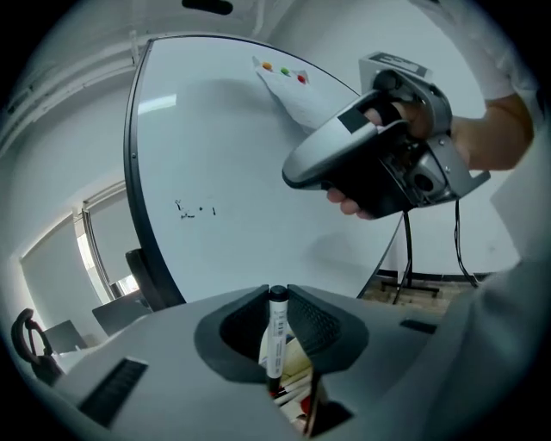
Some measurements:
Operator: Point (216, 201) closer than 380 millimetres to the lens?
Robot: yes
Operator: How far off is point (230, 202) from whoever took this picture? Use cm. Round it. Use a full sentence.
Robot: The z-distance from the camera to point (230, 202) is 16 centimetres.
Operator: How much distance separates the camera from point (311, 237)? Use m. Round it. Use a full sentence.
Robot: Point (311, 237) appears at a camera distance of 0.22 metres.
